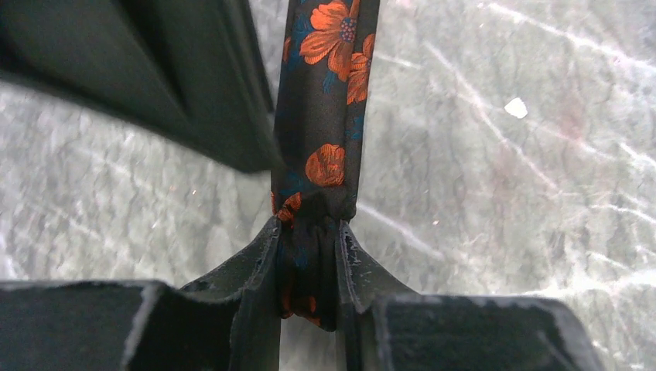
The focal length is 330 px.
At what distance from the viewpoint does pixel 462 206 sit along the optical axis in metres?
0.154

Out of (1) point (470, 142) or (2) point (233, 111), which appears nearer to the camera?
(2) point (233, 111)

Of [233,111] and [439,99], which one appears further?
[439,99]

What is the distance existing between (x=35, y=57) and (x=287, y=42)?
101 mm

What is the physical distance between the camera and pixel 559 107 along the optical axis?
6.26 inches

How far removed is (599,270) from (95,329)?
18.1 cm

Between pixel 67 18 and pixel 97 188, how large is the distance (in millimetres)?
116

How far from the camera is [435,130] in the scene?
0.531ft

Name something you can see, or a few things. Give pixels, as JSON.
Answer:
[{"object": "tie", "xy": [329, 85]}]

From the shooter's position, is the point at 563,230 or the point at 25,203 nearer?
the point at 563,230

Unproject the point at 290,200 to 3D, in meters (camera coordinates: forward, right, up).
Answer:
(0.147, -0.016, -0.006)

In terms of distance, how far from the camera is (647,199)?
0.147m

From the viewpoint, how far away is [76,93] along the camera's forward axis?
0.090m

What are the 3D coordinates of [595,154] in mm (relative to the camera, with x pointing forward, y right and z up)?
(153, 124, 16)

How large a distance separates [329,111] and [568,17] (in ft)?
0.437

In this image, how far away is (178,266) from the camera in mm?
159

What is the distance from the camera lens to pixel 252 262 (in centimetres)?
9.4

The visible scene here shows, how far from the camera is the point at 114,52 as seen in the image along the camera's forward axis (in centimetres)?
8.5
